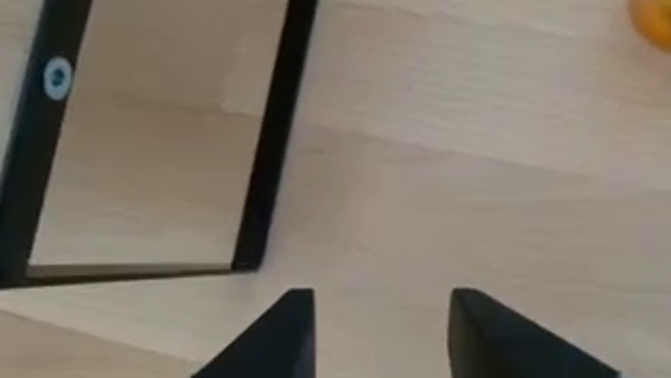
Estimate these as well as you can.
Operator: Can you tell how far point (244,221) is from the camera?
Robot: 10.2 in.
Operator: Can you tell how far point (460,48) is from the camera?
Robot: 9.8 in.
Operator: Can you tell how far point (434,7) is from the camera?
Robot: 9.9 in.
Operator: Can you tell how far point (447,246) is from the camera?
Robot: 9.6 in.
